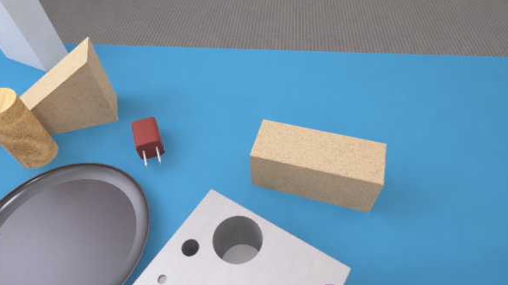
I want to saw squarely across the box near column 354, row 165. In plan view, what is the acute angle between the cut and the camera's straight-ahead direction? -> about 16°
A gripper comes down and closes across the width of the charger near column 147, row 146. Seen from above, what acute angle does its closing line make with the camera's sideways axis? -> about 18°
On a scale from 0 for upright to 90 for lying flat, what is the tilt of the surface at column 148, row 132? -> about 90°
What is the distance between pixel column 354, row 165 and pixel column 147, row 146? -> about 19.0 centimeters
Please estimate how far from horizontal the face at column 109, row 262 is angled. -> about 0°
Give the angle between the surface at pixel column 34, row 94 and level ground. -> about 30°
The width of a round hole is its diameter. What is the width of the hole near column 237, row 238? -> about 3.3 centimeters
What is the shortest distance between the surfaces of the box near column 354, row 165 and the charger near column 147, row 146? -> about 8.7 centimeters
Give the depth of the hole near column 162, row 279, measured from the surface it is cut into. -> about 0.3 centimeters
